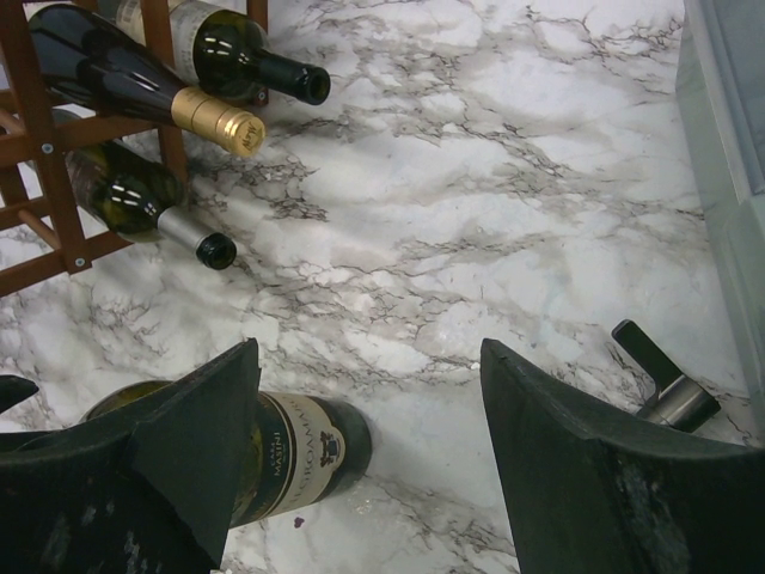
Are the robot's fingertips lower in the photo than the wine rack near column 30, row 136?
yes
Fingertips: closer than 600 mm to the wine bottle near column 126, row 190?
yes
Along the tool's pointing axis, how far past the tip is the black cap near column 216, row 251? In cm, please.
about 17.5 cm
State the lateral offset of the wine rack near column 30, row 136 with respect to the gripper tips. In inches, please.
10.2 in left
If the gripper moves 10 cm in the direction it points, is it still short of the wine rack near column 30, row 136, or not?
yes
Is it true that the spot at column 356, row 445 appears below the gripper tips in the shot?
yes
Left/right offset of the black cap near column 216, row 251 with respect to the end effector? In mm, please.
124 mm left
